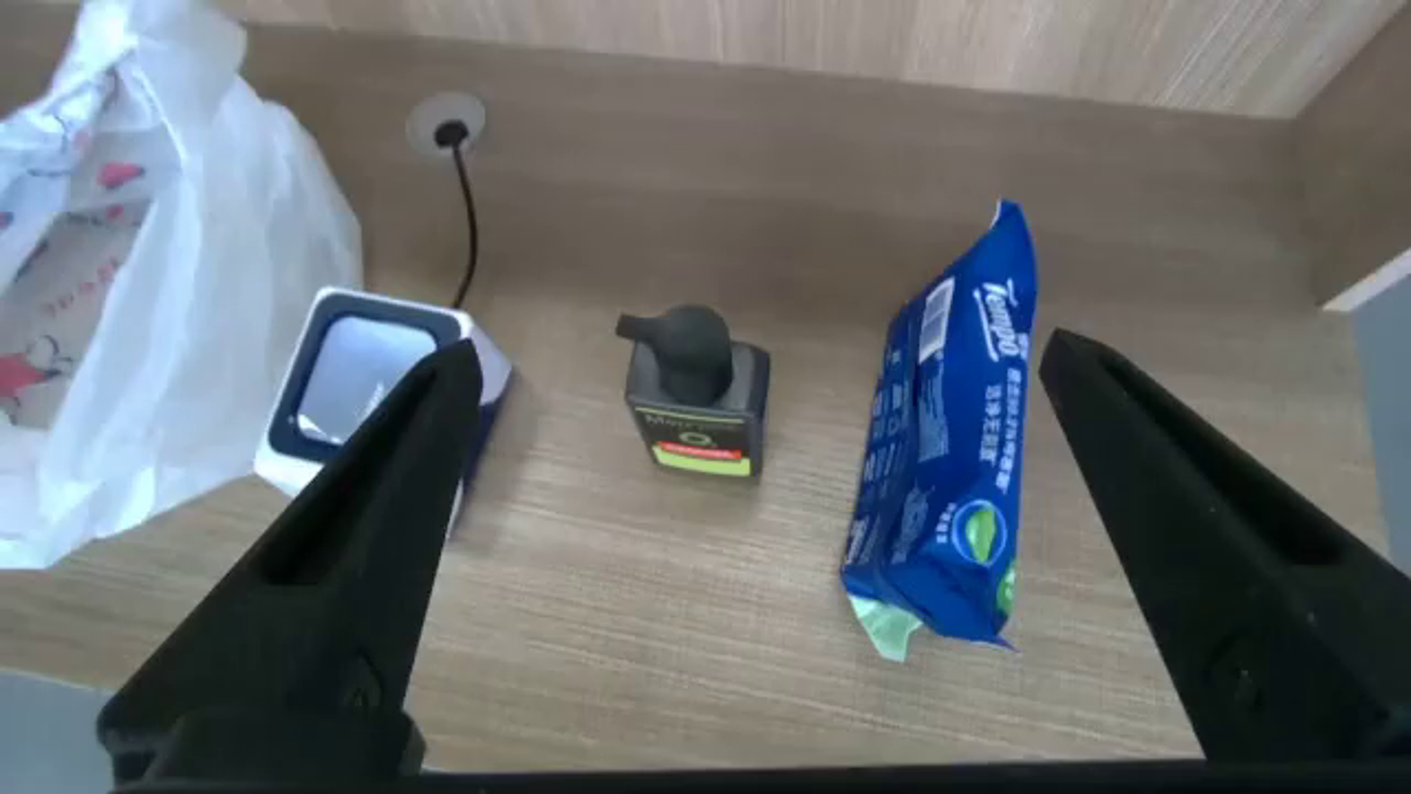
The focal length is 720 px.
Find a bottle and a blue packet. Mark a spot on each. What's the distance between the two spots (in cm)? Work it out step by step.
Bottle: at (697, 373), depth ≈ 29.5 cm
Blue packet: at (933, 532), depth ≈ 28.8 cm
Offset across the image ≈ 11.4 cm
Depth offset = 29.5 - 28.8 = 0.7 cm
Total distance = sqrt(offset across the image^2 + depth offset^2) = sqrt(11.4^2 + 0.7^2) = 11.4 cm
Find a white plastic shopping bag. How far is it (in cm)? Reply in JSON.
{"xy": [179, 223], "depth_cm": 36.1}
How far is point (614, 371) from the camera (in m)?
0.43
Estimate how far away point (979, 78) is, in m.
0.49
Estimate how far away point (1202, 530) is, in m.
0.08
